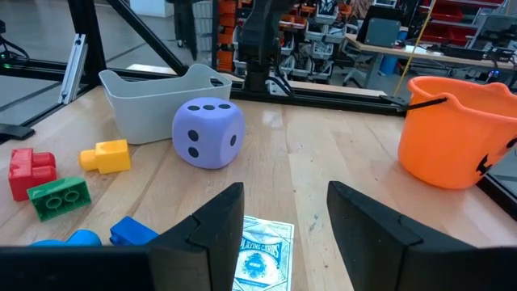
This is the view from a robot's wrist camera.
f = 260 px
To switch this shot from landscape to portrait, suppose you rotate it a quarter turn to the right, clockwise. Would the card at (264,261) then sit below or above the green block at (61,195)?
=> below
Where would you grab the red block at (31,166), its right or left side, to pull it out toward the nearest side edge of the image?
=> left
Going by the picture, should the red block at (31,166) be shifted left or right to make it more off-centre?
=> left
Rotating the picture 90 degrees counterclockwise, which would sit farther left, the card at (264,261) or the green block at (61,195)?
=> the green block
